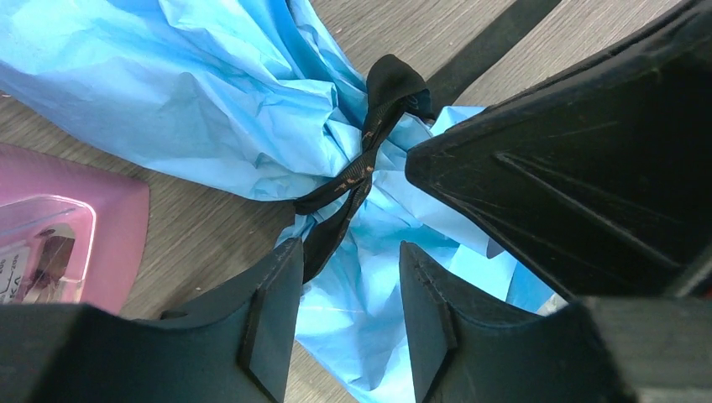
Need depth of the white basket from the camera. I don't see the white basket anywhere in the frame.
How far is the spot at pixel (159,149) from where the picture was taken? 15.7 cm
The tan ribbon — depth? I'd need a view that shows the tan ribbon, and this one doesn't.
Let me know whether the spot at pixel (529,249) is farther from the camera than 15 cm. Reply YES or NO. NO
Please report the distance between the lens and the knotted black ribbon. 15.8 cm
